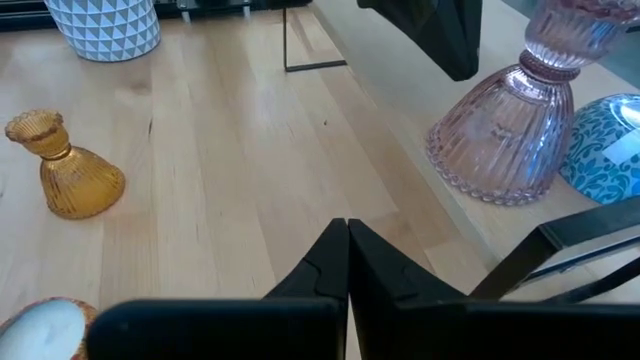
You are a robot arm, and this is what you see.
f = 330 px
1. So how far away from us is the surface at (324, 52) in this picture? Answer in a sentence.
The surface at (324, 52) sits about 522 millimeters away.
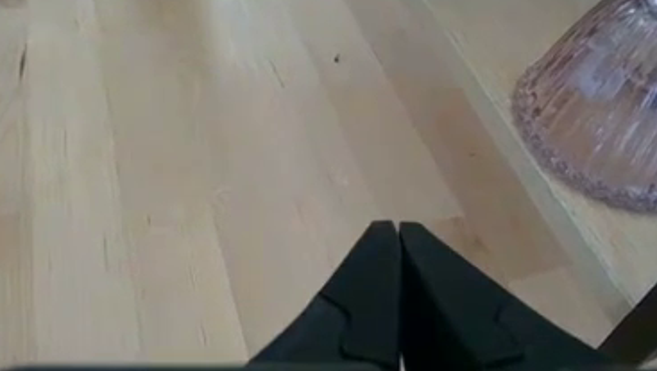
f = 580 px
2. So how far away from us is the surface at (344, 212) in this picture? Answer in a sentence.
The surface at (344, 212) sits about 338 millimeters away.
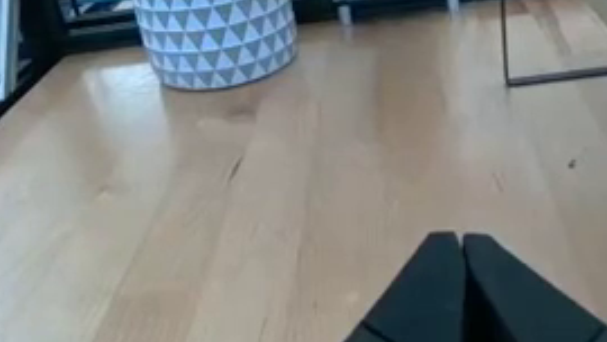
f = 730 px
3. So how far away from us is the surface at (504, 93) in this picture? Answer in a sentence.
The surface at (504, 93) sits about 509 millimeters away.
